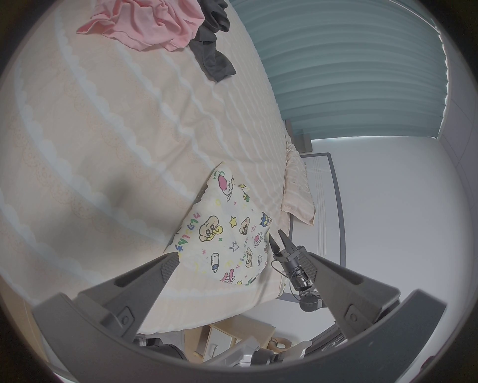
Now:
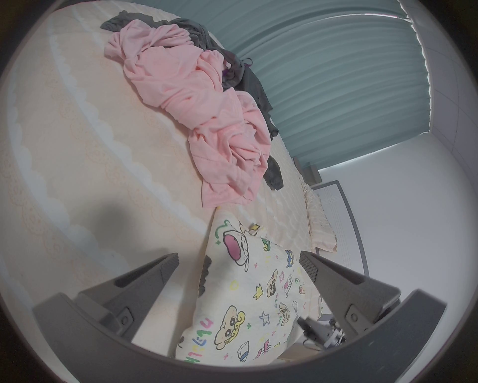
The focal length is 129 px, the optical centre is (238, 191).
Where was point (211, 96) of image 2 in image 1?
out of view
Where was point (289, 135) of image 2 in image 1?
[284, 92]
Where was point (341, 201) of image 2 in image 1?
[328, 174]
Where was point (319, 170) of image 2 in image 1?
[311, 140]
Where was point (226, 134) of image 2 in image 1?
out of view
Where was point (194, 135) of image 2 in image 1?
out of view
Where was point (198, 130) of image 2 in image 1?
out of view
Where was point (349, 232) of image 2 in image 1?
[331, 207]
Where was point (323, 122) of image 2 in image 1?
[323, 86]
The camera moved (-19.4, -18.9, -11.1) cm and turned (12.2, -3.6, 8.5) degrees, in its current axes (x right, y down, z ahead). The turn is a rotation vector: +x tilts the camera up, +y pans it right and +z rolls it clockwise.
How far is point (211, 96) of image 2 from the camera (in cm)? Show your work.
In image 1: out of view, so can't triangulate
Depth ≈ 15.2 cm
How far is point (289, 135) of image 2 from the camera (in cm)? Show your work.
In image 1: (284, 92)
Lens distortion: too large to triangulate
Depth ≈ 142.1 cm
